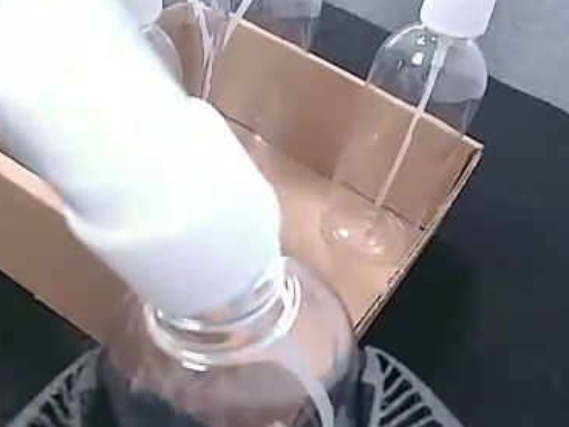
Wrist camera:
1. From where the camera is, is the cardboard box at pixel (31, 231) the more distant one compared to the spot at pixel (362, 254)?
no
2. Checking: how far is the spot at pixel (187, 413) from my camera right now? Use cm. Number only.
10.8
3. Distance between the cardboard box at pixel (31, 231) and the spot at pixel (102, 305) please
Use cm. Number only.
3.3
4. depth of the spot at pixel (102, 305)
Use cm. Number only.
22.2
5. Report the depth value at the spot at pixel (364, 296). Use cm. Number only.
27.7
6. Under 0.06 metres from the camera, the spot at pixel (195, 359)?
no
